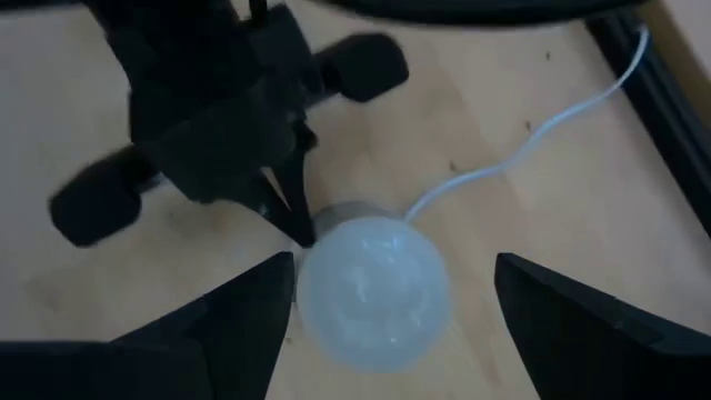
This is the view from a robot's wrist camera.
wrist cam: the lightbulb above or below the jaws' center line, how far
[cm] 3 down
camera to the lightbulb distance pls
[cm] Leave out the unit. 13
